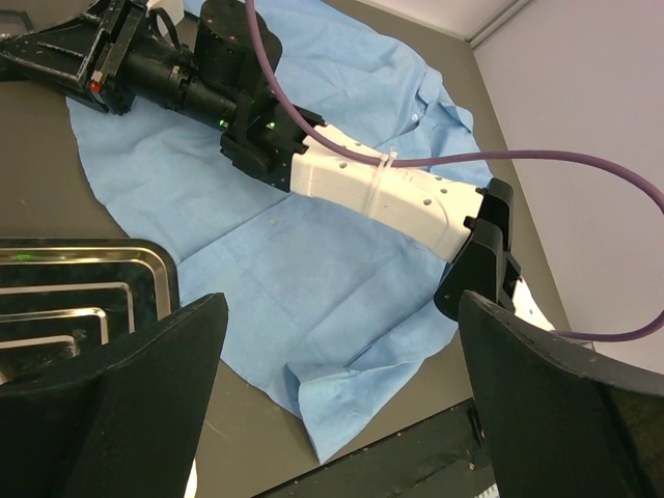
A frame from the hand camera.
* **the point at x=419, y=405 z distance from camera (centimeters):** 52.9
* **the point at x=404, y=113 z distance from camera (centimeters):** 66.8
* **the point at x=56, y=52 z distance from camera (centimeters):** 35.8
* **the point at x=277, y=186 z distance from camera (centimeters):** 41.4
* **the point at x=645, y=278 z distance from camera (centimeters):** 70.9
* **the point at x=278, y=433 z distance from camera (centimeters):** 41.9
